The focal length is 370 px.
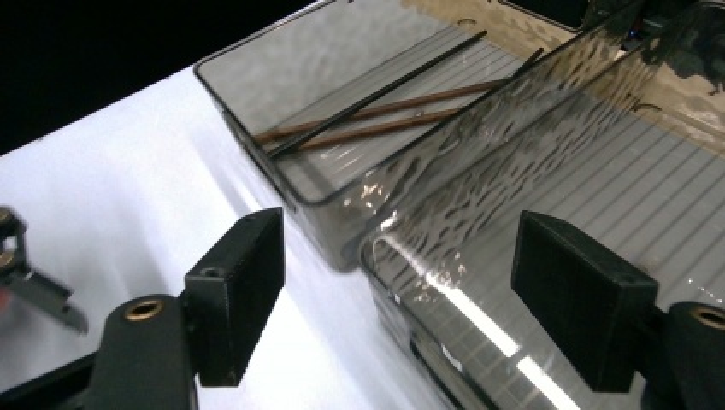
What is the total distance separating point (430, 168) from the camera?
197 mm

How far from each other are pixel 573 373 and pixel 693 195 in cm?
14.0

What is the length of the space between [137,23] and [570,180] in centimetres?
43.1

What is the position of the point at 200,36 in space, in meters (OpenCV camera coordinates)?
(-0.180, -0.189, 0.413)

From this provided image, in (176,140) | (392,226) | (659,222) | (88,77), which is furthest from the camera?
(88,77)

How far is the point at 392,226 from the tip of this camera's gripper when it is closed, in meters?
0.043

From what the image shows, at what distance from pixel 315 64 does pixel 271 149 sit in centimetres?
7.9

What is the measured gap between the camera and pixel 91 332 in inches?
8.93

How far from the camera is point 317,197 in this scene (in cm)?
26.2

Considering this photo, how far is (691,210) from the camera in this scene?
220 millimetres

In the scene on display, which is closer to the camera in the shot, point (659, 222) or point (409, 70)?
point (659, 222)

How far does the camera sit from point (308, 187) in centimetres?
26.8

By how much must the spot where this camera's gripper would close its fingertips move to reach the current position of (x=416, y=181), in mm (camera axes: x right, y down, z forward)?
(20, -19, 85)

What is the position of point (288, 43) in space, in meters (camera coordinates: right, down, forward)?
(-0.055, -0.120, 0.275)

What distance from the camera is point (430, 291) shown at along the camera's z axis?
0.213 metres

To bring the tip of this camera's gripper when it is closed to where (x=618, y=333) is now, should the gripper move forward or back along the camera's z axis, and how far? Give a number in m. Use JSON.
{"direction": "back", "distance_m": 0.046}

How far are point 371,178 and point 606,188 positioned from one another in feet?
0.538

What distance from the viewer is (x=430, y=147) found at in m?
0.185

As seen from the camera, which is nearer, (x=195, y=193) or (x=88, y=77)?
(x=195, y=193)

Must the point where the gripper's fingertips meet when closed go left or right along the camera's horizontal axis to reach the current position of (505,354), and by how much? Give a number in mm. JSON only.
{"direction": "right", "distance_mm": 64}

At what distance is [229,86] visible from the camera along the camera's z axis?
268mm

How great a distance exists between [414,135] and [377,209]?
4.37 inches

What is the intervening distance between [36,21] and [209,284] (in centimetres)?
43.0

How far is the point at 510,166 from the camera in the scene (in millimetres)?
198

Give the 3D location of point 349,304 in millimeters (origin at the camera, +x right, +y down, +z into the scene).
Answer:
(-7, 58, 216)

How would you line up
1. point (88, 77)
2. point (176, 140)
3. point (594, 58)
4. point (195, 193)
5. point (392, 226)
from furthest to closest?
point (88, 77) → point (176, 140) → point (195, 193) → point (594, 58) → point (392, 226)

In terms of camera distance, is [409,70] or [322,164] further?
[409,70]
